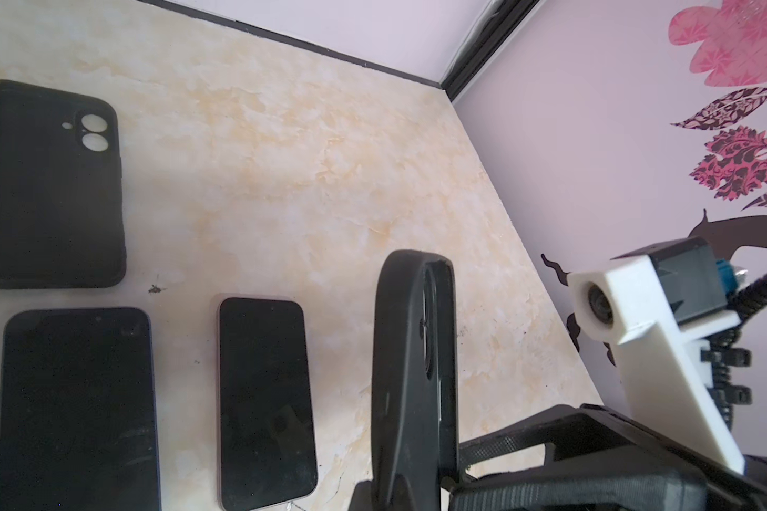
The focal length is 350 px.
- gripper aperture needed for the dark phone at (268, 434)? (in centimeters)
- 6.9 centimeters
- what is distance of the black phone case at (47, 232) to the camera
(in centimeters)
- Estimated at 23.4 centimeters.
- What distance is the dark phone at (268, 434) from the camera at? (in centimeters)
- I'd estimate 26.2 centimeters.
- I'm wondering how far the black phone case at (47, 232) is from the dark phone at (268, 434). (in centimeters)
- Around 19.6 centimeters.
